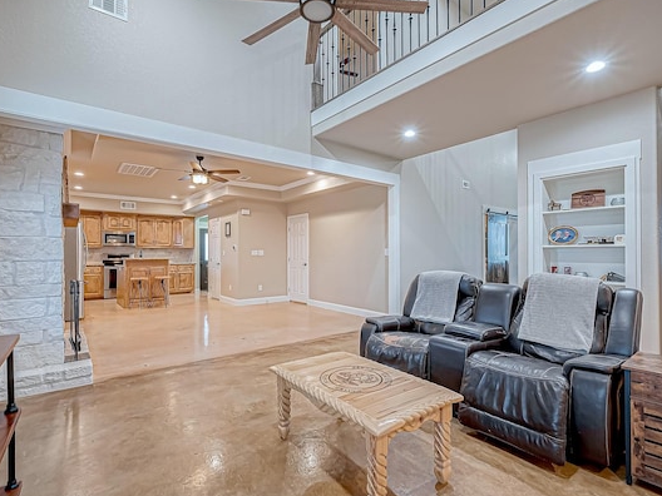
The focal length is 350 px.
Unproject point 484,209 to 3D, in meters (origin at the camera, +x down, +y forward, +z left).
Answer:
(-0.83, 7.94, -3.33)

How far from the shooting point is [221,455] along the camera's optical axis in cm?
203

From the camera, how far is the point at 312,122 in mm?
4682

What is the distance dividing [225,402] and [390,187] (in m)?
4.39

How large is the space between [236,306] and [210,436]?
18.1ft

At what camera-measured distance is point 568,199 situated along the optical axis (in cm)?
430

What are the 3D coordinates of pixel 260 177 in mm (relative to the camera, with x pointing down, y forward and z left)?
(-1407, 6859, 1431)

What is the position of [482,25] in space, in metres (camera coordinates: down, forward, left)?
(-1.80, 2.95, -1.21)

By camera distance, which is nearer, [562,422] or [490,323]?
[562,422]

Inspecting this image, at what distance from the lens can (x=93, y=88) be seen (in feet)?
9.90

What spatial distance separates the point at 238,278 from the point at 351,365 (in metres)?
5.88

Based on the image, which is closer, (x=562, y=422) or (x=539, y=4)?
(x=562, y=422)

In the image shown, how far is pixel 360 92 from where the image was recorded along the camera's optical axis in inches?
161

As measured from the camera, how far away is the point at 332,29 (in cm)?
544

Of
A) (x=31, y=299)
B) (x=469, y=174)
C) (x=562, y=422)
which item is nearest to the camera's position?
(x=562, y=422)

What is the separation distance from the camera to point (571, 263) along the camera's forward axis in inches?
170

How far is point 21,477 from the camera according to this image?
175 centimetres

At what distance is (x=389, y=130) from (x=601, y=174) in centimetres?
238

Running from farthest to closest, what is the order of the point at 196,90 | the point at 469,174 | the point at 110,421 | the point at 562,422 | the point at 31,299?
the point at 469,174 > the point at 196,90 > the point at 31,299 > the point at 110,421 > the point at 562,422

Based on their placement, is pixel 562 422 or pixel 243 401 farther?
pixel 243 401

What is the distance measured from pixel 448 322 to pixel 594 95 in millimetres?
2810

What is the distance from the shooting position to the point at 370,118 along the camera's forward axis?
4232 millimetres

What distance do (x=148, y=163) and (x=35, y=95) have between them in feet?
9.52
